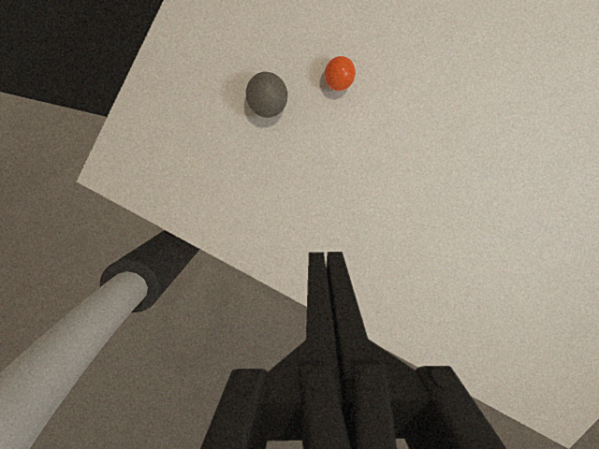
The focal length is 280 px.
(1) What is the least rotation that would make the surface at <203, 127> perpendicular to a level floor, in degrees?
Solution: 90
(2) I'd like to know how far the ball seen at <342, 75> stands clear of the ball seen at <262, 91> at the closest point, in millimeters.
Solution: 56
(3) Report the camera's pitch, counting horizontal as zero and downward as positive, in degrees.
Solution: 76
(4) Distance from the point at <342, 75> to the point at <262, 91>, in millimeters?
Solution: 108
